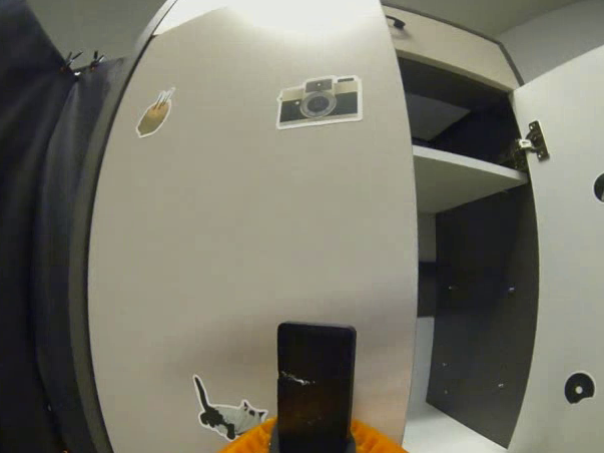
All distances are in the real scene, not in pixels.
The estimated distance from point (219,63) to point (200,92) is 3 cm.
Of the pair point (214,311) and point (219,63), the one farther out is point (219,63).
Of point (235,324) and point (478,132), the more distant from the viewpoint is point (478,132).
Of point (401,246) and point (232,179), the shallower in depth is point (401,246).
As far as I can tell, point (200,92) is 21 cm from the camera.
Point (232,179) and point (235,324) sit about 9 cm from each other.
